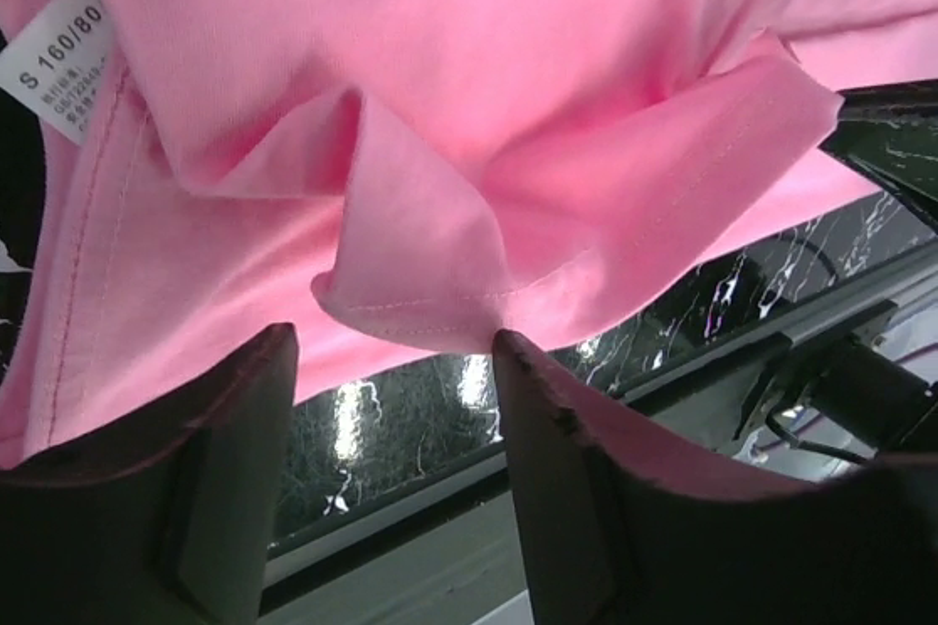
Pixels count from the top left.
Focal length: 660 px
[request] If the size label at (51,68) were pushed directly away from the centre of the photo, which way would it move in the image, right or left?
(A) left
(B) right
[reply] (A) left
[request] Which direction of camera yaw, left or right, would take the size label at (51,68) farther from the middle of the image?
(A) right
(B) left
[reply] (A) right
